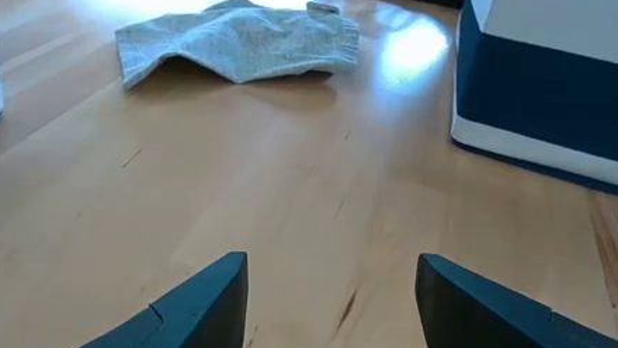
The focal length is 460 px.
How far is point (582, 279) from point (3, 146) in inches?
14.54

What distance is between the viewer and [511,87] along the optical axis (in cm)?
31.4

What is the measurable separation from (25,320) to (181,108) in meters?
0.197

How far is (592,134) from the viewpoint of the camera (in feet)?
1.042

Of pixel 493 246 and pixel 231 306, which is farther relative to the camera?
pixel 493 246

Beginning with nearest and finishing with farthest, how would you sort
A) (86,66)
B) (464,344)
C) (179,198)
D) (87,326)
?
(464,344), (87,326), (179,198), (86,66)

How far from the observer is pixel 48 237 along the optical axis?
0.236m

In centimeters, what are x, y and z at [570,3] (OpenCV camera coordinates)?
(14.9, -9.7, 27.5)

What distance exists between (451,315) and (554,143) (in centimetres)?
28.8

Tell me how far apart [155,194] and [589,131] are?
287mm

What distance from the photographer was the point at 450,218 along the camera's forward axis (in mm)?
295

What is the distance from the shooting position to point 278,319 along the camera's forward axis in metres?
0.219

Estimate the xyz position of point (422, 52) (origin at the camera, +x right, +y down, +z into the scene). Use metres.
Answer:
(0.119, -0.129, 0.500)

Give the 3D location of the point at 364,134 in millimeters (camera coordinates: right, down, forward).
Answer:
(42, -30, 357)

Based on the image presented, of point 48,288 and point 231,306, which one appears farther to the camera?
point 48,288

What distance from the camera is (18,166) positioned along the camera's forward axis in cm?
27.6

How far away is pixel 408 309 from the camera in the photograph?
0.235 meters

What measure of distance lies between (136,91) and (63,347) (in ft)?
0.744

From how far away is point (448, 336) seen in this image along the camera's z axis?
8.6 cm

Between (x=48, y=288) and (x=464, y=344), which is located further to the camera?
(x=48, y=288)

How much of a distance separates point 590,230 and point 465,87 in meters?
0.124

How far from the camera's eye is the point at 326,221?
10.89 inches

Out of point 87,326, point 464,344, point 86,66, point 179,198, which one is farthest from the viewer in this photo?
point 86,66
